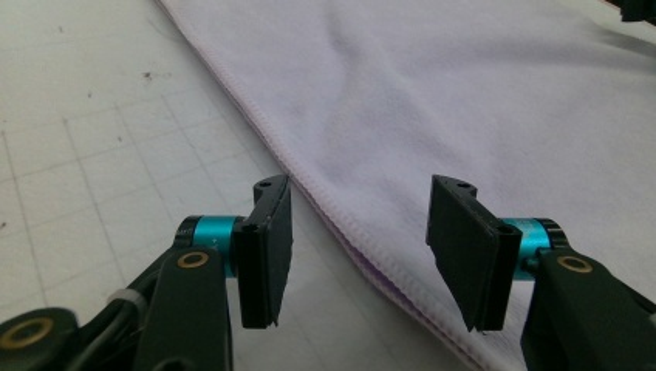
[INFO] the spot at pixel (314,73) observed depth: 19.4 centimetres
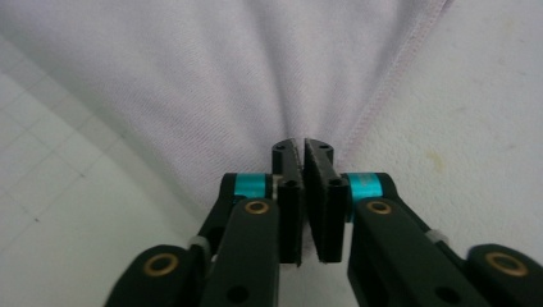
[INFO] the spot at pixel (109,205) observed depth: 11.7 centimetres
